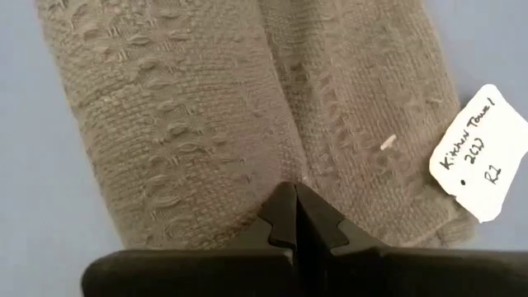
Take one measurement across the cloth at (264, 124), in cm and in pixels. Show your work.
Real size: about 15.5 cm
Edge pixels: (79, 124), (448, 124)
Apparent size = 448 - 79 = 369 px
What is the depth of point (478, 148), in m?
0.126
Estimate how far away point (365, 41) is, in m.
0.128
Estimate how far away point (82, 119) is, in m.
0.087
